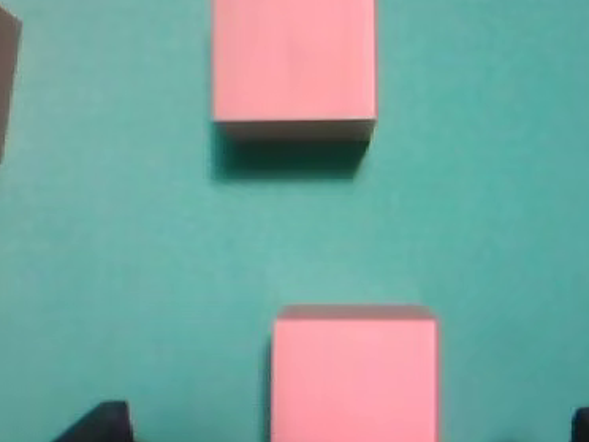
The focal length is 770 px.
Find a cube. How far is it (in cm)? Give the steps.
Location: (355, 366)
Endpoints: (271, 401), (437, 401)
Apparent size = 437 - 271 = 166 px
True size ≈ 3.0 cm
Distance = focal length · true size / apparent size = 770 · 3.0 / 166 = 13.9 cm
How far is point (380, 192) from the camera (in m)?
0.171
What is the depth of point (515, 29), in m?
0.176
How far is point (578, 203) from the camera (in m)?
0.175
